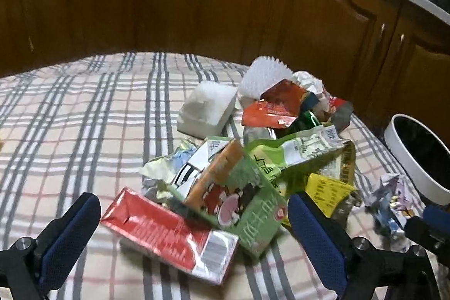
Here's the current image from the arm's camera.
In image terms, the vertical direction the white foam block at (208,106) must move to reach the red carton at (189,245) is down.
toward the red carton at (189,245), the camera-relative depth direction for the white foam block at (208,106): closer
